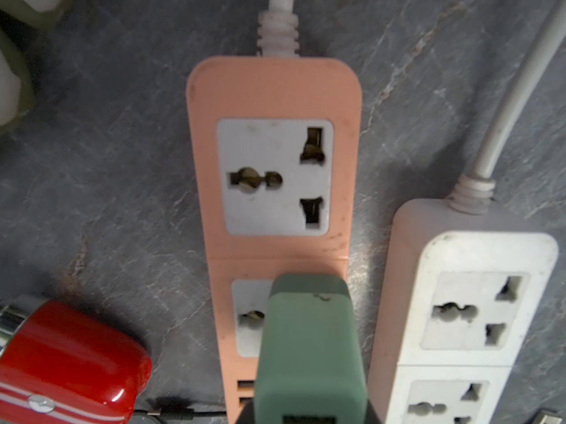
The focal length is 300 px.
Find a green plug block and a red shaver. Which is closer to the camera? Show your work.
Green plug block: pixel (309, 388), depth ≈ 6.6 cm
Red shaver: pixel (57, 373), depth ≈ 12.4 cm
Depths: 6.6 < 12.4
Closer to the camera: green plug block
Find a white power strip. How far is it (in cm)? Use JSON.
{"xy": [468, 267], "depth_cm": 10.4}
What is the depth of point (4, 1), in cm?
8.6
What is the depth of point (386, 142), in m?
0.116
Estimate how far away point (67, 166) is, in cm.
11.8
